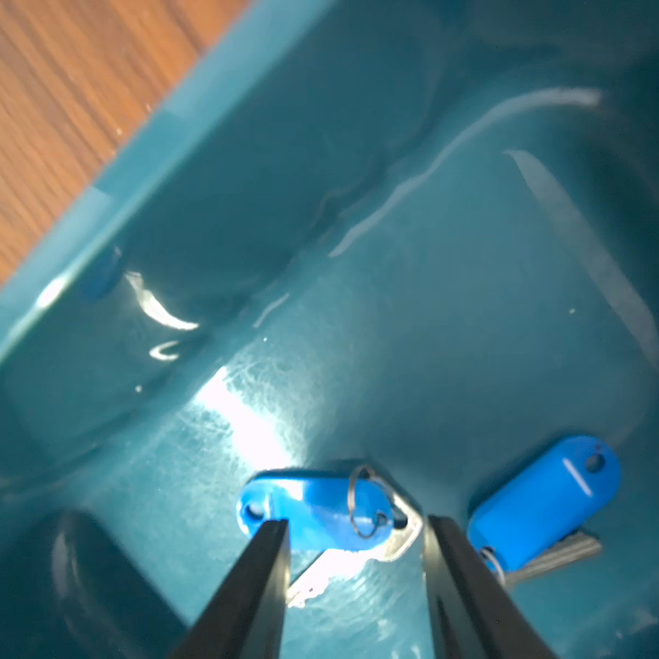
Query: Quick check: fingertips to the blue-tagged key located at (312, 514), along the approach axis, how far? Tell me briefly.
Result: Close to 16 mm.
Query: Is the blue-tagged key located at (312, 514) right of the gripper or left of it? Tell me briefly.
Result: Left.
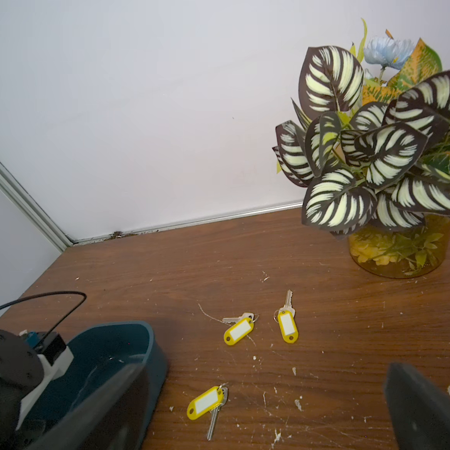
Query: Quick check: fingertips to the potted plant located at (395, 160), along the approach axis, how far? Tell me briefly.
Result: Close to 139 mm.
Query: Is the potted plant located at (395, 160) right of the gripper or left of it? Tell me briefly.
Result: Right.
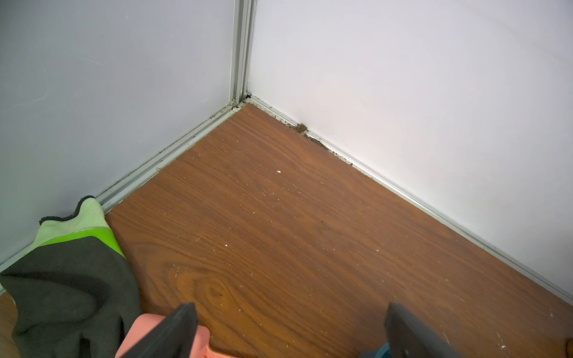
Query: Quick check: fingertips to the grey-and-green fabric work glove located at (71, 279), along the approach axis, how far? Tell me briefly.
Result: Close to 97 mm.
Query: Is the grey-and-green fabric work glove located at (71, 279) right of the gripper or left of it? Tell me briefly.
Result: Left.
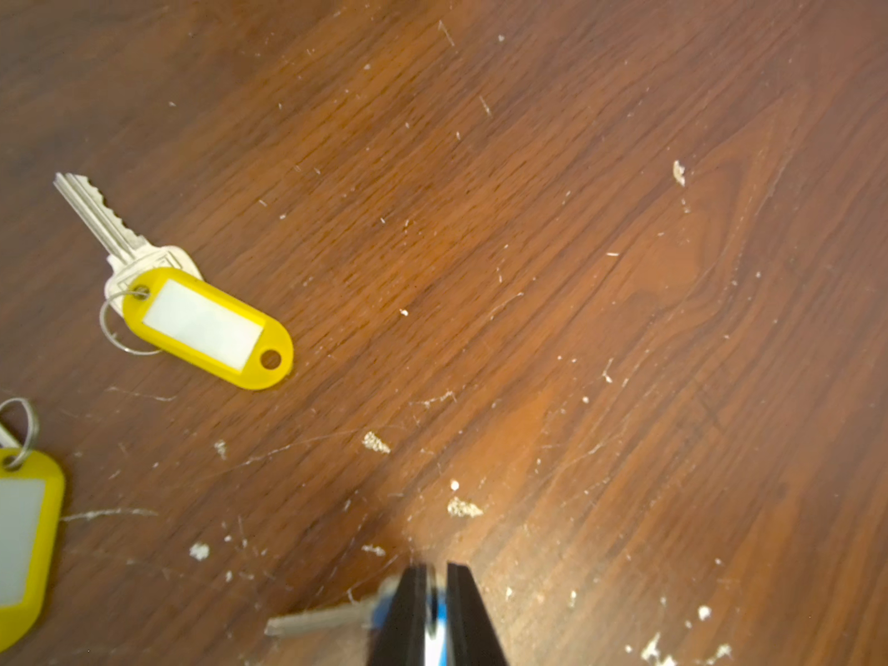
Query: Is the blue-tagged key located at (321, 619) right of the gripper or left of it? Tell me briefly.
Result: Left.
